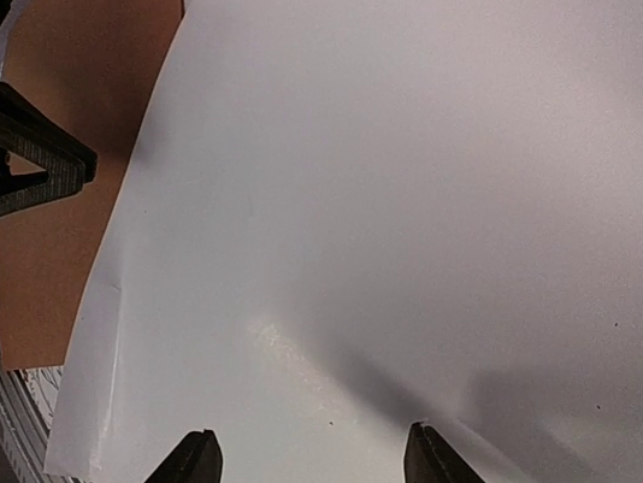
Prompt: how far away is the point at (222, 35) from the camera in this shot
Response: around 17.8 cm

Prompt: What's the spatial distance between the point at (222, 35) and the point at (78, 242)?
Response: around 15.2 cm

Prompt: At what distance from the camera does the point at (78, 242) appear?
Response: around 22.5 cm

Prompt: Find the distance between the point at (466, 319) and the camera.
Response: around 12.3 cm

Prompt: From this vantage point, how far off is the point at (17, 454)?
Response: around 28.8 cm

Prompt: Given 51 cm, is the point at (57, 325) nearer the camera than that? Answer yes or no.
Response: yes

